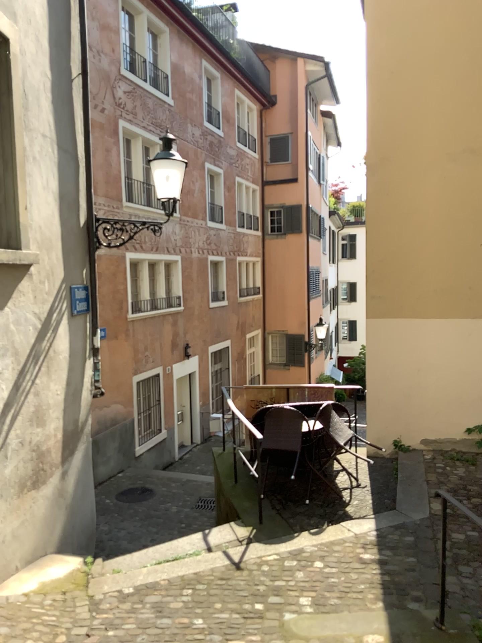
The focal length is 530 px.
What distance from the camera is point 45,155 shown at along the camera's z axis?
476cm

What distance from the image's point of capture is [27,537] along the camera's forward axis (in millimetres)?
4469

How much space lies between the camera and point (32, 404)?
453cm

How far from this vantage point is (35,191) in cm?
451

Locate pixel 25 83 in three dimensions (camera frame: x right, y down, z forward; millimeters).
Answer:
(-1761, -1921, 4285)

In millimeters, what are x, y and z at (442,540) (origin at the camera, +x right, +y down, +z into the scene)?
(1201, 1324, 3172)

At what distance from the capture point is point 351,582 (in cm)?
380

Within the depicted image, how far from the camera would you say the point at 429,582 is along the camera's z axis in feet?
12.2

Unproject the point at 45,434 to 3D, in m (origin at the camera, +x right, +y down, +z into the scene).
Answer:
(-1.84, 1.07, 4.93)

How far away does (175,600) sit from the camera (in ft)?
11.7

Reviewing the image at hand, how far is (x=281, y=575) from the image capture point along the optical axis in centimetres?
406

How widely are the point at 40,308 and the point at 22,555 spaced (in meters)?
2.06

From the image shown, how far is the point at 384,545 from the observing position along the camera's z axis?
4445 millimetres

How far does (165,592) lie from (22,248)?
286 cm
